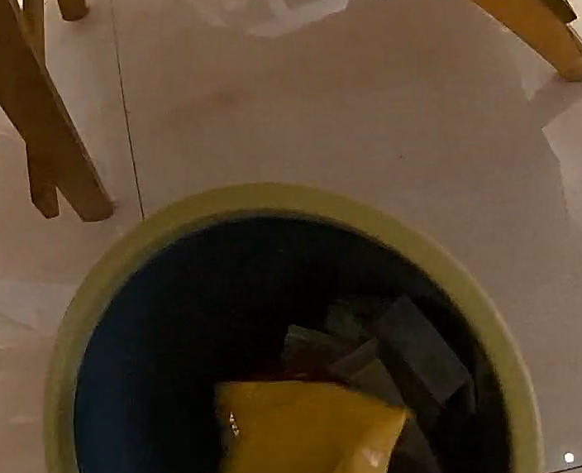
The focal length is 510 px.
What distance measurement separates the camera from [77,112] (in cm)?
59.8

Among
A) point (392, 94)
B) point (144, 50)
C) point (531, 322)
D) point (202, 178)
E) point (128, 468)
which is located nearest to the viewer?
point (128, 468)

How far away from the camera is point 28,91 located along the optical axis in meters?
0.282

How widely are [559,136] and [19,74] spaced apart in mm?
415

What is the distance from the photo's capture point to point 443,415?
36.5 cm

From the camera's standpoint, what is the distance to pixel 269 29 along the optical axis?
0.521 m

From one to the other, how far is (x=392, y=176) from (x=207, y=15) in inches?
11.81

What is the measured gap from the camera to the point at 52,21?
2.162 feet

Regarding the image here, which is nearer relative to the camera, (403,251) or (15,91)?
(403,251)

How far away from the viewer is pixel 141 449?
10.79 inches

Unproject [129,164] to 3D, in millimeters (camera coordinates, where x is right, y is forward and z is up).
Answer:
(-179, 551, 88)

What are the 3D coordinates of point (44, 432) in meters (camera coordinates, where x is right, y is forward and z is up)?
(-0.131, 0.228, -0.095)

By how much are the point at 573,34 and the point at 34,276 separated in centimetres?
62.6

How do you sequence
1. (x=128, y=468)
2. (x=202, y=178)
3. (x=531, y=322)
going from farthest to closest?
(x=202, y=178)
(x=531, y=322)
(x=128, y=468)

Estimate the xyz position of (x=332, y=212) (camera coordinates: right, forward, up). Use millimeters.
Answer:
(16, 201, 10)

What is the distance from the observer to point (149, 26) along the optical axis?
0.584 m

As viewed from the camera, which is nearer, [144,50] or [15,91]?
[15,91]

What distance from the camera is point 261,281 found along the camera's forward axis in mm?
320

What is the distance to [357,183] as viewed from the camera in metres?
0.456

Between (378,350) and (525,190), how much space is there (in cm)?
19.2

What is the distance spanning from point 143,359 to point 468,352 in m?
0.240

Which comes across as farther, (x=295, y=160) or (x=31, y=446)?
(x=31, y=446)

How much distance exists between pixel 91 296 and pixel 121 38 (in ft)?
1.587
